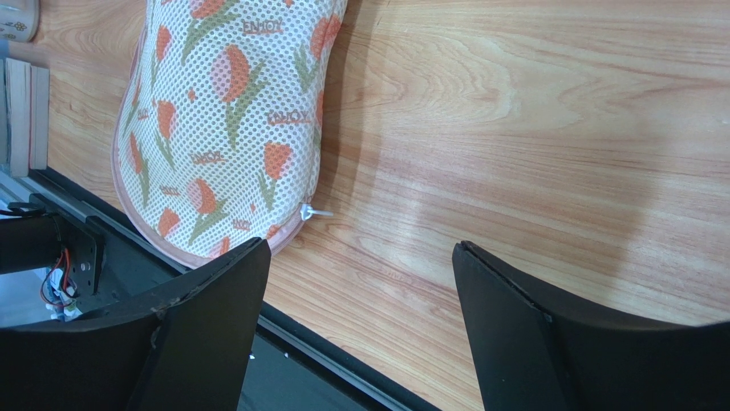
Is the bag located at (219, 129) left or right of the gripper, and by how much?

7.9cm left

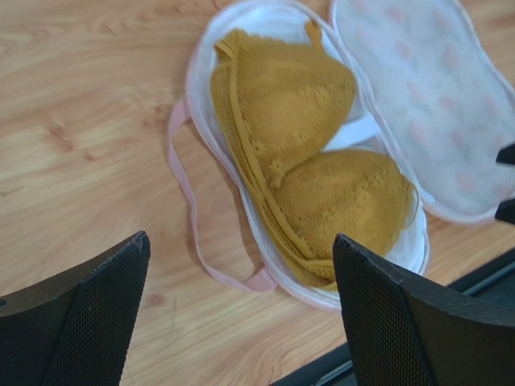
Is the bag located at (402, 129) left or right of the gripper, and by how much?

17.8cm right

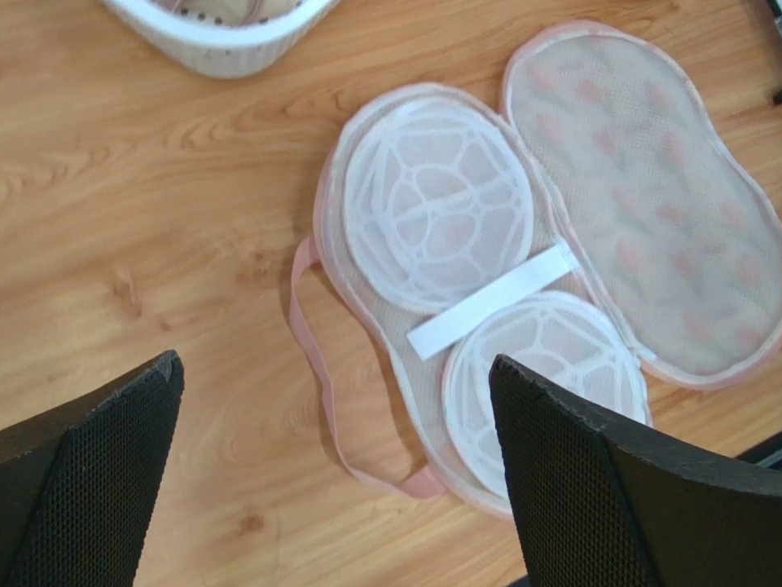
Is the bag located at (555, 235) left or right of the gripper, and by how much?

16.4cm right

